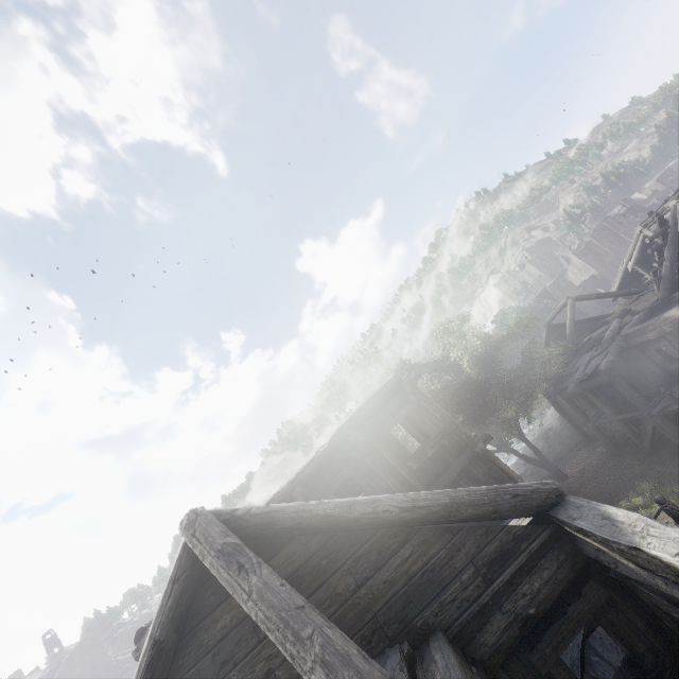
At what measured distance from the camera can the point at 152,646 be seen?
448 centimetres

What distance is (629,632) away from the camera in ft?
14.6

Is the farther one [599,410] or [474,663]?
[599,410]

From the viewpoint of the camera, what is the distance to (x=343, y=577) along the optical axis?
15.5ft

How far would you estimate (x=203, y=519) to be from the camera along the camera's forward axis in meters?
4.69

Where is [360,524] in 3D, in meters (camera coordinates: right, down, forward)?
(0.29, 2.63, 4.82)

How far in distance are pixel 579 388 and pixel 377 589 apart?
20.1 metres

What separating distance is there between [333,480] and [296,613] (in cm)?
657

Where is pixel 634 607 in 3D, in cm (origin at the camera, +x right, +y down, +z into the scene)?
(397, 360, 456)

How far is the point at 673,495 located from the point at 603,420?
6.13 metres

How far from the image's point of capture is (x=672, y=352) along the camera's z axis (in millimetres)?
26359

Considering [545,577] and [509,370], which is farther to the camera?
[509,370]

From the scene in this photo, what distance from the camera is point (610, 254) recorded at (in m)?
68.1

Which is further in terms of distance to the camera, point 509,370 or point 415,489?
point 509,370

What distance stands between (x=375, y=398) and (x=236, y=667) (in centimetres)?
673

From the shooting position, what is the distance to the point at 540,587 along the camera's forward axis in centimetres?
453

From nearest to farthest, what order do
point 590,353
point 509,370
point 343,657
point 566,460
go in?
point 343,657
point 590,353
point 509,370
point 566,460

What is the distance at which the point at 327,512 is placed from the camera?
4875mm

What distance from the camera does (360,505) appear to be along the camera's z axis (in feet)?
16.1

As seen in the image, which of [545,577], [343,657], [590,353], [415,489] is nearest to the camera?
[343,657]

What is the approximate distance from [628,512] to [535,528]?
135cm

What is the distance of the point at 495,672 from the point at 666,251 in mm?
20826

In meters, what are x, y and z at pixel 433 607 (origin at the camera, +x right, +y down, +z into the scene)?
(1.25, 3.57, 4.53)
